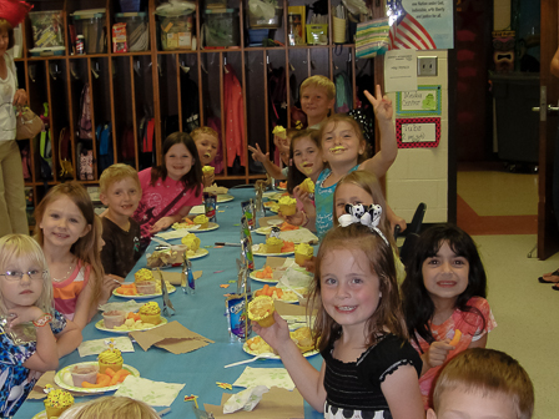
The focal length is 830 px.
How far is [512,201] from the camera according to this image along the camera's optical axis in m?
8.96

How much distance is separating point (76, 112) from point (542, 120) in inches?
166

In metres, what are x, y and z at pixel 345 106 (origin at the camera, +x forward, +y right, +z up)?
(7.65, 0.59, 0.93)

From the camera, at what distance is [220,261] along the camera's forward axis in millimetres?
3858

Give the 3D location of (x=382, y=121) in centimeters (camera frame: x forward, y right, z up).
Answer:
(380, 46, 39)

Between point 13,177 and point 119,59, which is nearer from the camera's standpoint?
point 13,177

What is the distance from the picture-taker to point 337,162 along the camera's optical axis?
395cm

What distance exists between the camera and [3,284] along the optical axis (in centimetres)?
242

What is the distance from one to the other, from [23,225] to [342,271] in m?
4.99

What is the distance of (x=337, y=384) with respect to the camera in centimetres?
209

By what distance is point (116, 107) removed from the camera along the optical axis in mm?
8273

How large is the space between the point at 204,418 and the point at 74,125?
20.7 ft

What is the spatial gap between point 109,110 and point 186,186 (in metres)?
3.40

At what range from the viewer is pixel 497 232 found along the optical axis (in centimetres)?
754

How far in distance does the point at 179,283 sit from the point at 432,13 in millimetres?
4436

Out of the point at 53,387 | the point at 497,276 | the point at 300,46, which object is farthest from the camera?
the point at 300,46

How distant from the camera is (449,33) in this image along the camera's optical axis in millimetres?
7096

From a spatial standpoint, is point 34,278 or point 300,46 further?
point 300,46

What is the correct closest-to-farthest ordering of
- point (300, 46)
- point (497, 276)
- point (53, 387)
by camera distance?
point (53, 387) < point (497, 276) < point (300, 46)

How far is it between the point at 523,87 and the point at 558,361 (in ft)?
21.4

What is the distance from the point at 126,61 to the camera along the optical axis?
8176 mm

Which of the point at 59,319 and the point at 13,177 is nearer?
the point at 59,319

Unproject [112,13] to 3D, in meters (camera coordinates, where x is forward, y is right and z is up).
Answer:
(7.50, -1.51, 1.78)
